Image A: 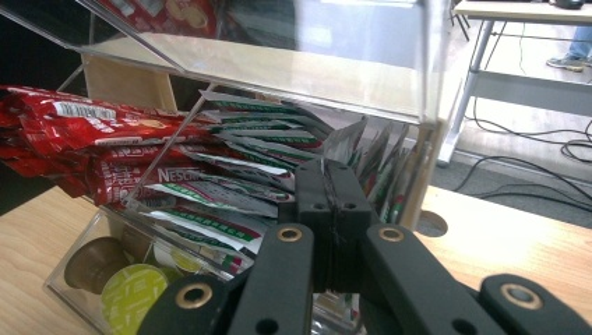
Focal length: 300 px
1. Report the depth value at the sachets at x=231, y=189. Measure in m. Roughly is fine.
0.16 meters
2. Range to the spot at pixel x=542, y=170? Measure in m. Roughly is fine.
1.51 meters
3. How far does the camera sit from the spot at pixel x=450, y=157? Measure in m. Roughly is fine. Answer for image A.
1.59 meters
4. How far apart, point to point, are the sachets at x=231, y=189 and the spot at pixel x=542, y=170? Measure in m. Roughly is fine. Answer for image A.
1.86 meters
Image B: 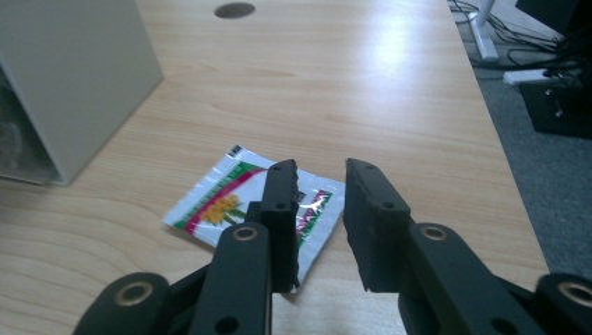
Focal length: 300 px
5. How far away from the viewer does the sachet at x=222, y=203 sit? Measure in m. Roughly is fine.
0.17 meters
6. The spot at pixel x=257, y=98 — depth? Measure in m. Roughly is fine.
0.25 meters
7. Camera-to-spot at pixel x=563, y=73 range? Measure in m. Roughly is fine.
1.35 meters
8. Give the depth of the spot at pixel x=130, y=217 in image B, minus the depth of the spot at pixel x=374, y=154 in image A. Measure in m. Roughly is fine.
0.03 meters
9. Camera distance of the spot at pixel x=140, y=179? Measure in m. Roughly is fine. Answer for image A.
0.16 meters
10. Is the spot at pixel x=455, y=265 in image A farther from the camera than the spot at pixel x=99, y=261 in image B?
Yes
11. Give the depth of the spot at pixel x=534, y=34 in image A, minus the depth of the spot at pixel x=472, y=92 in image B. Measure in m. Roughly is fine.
1.34 meters
